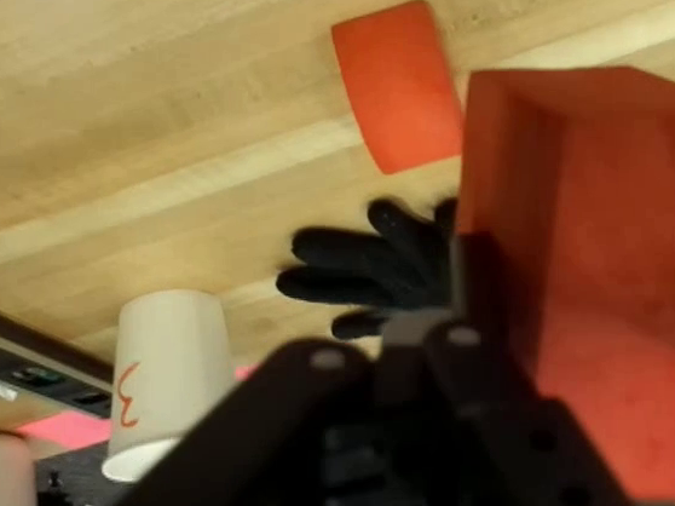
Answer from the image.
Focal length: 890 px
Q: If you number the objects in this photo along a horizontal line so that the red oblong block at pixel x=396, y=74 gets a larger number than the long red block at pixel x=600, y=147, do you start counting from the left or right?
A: right
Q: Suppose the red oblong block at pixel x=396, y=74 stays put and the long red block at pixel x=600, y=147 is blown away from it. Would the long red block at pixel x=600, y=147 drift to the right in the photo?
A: yes
